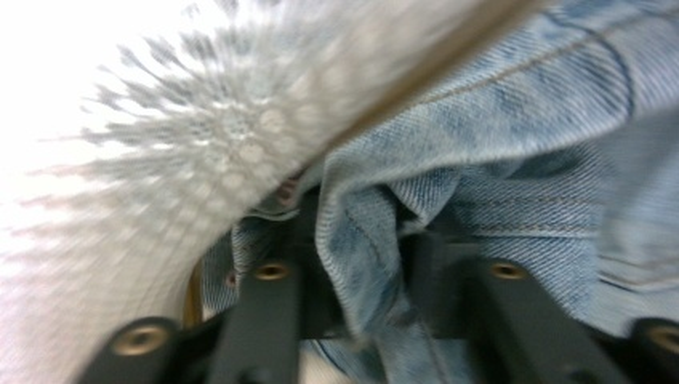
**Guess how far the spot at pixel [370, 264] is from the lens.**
86 mm

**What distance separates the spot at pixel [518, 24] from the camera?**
80 mm

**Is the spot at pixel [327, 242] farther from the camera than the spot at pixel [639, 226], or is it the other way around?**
the spot at pixel [639, 226]

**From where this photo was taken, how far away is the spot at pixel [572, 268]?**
86 mm

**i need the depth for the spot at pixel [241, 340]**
61 mm

